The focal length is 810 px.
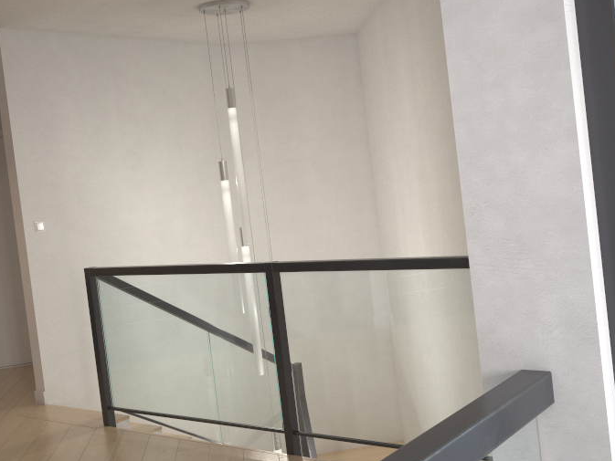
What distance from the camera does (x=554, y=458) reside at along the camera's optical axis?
1237 millimetres

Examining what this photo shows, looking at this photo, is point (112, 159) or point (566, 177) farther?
point (112, 159)

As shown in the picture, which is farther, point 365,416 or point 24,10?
point 24,10

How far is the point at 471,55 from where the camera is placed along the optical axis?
4.04 ft

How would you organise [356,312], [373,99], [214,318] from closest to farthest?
1. [356,312]
2. [214,318]
3. [373,99]

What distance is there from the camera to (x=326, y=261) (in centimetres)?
394

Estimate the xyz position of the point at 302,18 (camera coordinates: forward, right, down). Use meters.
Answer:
(6.61, -0.05, -1.74)

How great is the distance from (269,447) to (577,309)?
5447 millimetres

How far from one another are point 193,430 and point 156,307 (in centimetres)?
135

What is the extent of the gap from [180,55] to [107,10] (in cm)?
151

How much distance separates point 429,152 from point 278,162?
2490 millimetres

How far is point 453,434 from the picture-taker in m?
1.01

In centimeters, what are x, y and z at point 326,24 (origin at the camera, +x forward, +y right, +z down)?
(698, 17, -180)

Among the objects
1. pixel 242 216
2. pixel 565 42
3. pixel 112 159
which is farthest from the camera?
pixel 112 159

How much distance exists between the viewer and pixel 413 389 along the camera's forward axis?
3.74 m

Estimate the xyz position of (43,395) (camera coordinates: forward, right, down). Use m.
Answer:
(5.99, -1.88, 1.18)

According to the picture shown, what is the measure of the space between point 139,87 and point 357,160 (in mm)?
2162

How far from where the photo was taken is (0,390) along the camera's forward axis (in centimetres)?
665

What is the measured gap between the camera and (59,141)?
6149mm

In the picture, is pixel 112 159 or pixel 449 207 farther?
pixel 112 159

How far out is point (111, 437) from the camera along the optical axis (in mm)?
4981

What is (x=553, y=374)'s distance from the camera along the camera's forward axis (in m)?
1.22

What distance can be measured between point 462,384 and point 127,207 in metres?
3.80
